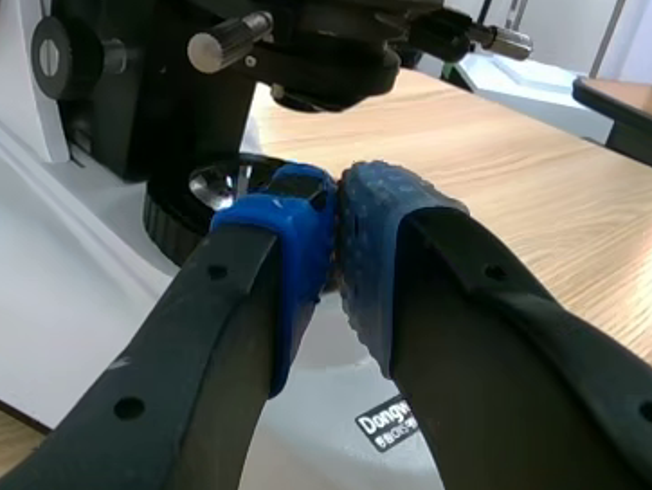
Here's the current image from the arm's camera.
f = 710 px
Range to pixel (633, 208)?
0.529 m
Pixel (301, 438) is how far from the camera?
0.157 m
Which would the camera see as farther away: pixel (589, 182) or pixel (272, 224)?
pixel (589, 182)
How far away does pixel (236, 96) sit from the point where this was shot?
0.210 m
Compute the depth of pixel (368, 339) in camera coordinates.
0.121 m
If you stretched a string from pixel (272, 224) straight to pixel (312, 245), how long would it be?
0.012 m
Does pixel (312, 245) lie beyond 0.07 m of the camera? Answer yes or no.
yes
